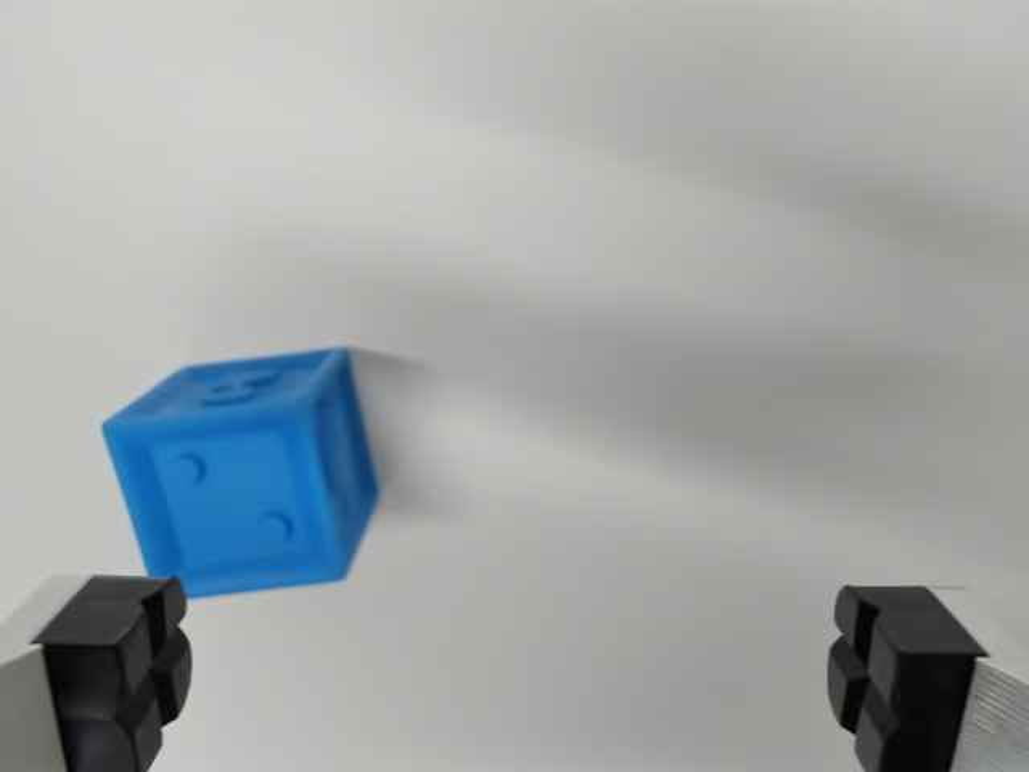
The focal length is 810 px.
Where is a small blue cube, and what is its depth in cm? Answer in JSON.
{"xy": [245, 470], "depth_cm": 20.5}
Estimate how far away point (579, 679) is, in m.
0.287
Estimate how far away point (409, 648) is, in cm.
28.4
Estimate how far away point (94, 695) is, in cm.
9.8
